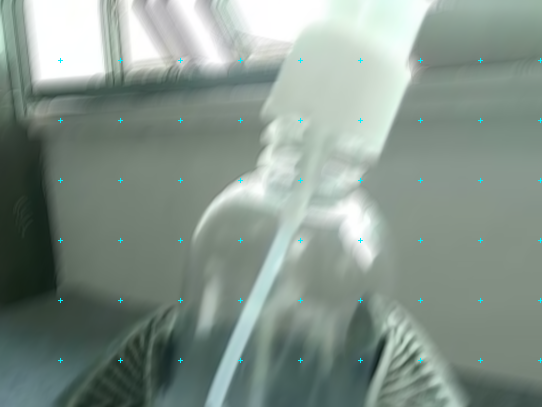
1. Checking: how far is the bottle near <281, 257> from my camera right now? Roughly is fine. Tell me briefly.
It's about 10 centimetres away.
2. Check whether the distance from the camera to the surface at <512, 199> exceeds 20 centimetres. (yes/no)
yes
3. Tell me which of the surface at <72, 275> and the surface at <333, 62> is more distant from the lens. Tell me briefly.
The surface at <72, 275>, I'd say.
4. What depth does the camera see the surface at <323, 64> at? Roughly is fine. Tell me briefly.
10 centimetres from the camera.
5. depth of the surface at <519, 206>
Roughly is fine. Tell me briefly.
45 centimetres or so.
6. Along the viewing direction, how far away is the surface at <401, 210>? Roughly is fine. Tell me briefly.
51 centimetres.
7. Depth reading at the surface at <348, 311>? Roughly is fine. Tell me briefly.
About 11 centimetres from the camera.
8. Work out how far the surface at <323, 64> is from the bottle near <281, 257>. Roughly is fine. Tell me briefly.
It's about 4 centimetres.
